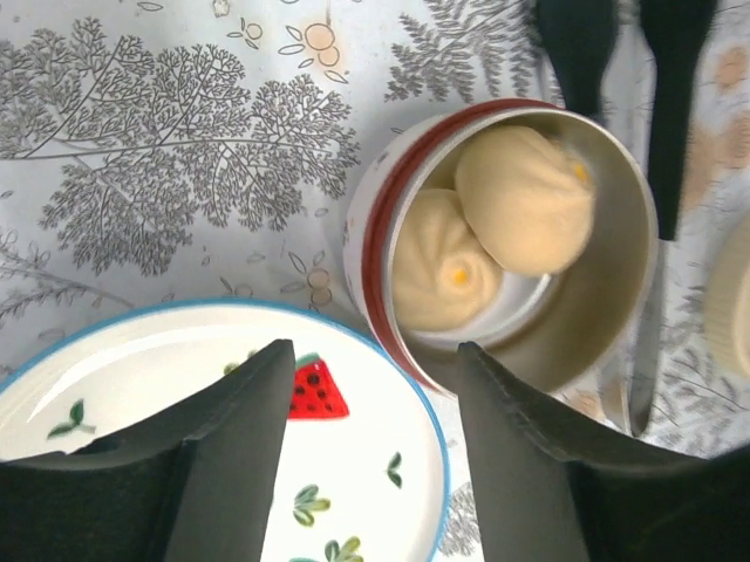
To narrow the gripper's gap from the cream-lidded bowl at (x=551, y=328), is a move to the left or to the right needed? right
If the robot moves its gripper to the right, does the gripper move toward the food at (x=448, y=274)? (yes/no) Yes
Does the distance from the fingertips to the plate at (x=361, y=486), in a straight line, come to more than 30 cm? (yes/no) No
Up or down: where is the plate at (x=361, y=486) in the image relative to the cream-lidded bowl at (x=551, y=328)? down
